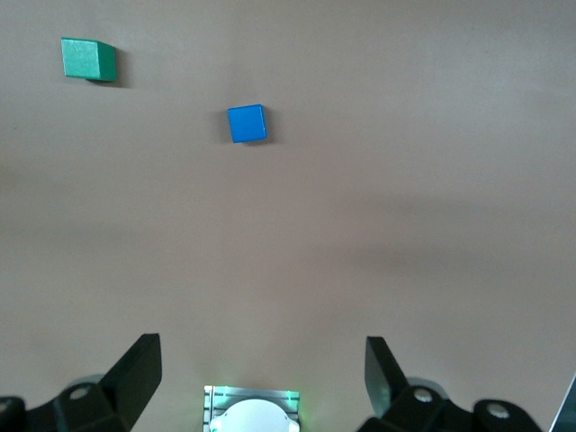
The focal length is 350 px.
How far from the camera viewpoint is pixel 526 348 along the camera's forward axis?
2.319 feet

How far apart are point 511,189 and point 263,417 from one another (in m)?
0.63

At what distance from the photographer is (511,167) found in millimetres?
592

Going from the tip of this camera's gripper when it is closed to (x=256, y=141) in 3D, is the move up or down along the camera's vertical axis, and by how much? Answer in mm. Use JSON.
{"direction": "up", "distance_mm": 182}

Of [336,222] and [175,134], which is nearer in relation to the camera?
[175,134]

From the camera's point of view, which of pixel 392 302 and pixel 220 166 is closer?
pixel 220 166

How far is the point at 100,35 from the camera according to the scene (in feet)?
1.66

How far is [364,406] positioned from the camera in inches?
29.00

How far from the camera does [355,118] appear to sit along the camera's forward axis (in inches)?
21.94

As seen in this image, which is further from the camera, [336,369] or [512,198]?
[336,369]

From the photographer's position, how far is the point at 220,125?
0.55 m

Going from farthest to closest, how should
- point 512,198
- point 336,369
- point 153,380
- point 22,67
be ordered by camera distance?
point 336,369 > point 512,198 > point 22,67 > point 153,380

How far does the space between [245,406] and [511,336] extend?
0.56 metres

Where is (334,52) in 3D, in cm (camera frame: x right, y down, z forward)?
(6.7, -25.0, 52.7)

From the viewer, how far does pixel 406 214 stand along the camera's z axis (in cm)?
61.0

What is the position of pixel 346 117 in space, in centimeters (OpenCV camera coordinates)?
(8.9, -16.0, 55.6)

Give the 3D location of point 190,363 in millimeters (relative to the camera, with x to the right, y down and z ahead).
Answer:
(-197, 288, 685)

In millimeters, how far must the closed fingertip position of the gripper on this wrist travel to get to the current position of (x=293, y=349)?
558

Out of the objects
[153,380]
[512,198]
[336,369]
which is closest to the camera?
[153,380]

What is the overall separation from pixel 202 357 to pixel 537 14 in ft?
2.67

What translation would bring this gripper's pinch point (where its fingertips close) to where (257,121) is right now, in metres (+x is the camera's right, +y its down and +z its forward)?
(-0.036, -0.200, 0.343)

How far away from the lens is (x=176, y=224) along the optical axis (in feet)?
1.96

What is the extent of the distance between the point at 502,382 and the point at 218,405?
0.60 m

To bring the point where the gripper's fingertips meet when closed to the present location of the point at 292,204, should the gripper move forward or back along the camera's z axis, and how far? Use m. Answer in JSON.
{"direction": "forward", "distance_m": 0.432}

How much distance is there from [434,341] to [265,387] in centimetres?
35.3

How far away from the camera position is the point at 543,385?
73.9cm

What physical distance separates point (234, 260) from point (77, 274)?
0.28m
